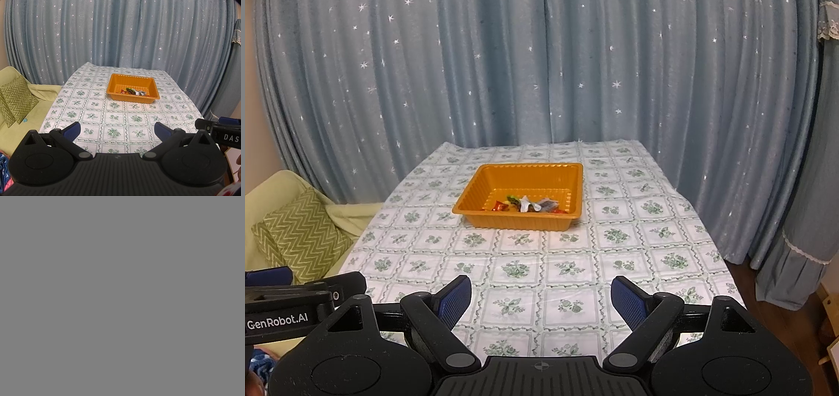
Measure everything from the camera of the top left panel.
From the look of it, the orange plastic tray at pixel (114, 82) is 71 centimetres from the camera.
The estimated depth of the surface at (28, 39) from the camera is 81 centimetres.
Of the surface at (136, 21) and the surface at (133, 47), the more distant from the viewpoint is the surface at (133, 47).
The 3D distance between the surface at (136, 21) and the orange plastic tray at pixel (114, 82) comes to 57 centimetres.
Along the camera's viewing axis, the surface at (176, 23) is 81 centimetres out.
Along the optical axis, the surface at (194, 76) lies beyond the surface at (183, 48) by 18 centimetres.
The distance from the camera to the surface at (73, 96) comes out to 61 centimetres.
